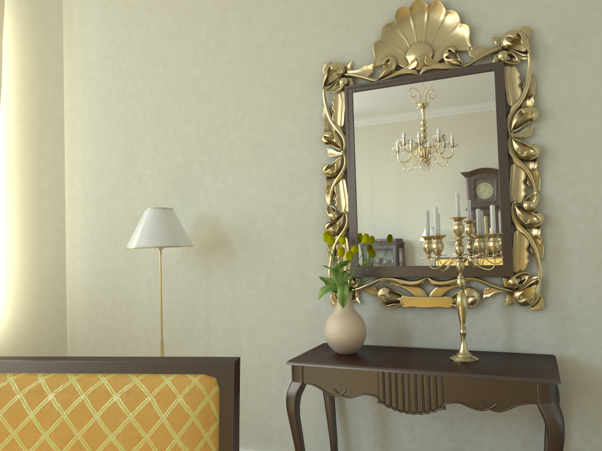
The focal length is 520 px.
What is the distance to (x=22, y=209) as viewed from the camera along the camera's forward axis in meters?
3.67

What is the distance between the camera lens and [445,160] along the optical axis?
2633 mm

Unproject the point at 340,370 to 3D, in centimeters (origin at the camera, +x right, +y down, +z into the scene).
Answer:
(18, 65, 234)

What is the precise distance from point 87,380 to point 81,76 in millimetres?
3237

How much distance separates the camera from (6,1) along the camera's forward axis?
369cm

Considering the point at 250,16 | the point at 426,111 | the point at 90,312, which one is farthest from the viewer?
the point at 90,312

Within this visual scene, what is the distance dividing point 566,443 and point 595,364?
0.39m

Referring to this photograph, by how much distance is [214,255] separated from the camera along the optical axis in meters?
3.24

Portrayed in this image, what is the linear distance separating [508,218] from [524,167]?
0.84 feet

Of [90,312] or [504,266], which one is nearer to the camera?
[504,266]

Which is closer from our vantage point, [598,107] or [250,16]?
[598,107]

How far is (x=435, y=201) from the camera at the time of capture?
2.65 m

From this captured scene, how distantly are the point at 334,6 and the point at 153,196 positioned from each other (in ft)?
5.39

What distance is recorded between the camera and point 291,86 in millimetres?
3051

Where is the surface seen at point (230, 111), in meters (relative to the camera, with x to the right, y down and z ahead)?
(-0.44, -0.71, 3.22)

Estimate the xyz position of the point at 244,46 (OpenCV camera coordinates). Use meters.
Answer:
(-0.35, -1.10, 3.19)

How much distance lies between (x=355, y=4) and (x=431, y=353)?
1.92 metres

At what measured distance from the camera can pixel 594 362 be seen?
7.84 ft

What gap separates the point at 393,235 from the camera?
2734mm

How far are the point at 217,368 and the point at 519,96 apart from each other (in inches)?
83.6

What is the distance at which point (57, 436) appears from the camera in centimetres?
101

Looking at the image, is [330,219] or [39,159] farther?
[39,159]

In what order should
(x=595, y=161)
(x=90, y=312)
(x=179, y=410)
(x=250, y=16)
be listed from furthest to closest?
(x=90, y=312), (x=250, y=16), (x=595, y=161), (x=179, y=410)
